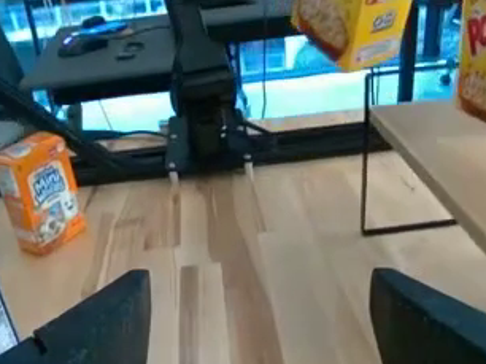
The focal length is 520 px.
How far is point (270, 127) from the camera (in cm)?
87.2
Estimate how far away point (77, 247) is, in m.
0.61
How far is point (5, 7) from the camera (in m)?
3.49
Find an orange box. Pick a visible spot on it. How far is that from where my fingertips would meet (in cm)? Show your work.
Where the fingertips would meet: pixel (268, 288), depth ~ 10.9 cm
Orange box: pixel (34, 170), depth ~ 56.6 cm
Ahead = object depth - fingertip depth = 56.6 - 10.9 = 45.7 cm
Right of the fingertips ~ -21.4 cm
Down from the fingertips ~ -5.1 cm
Total distance = sqrt(ahead**2 + right**2 + down**2) = sqrt(45.7**2 + (-21.4)**2 + (-5.1)**2) = 50.7 cm
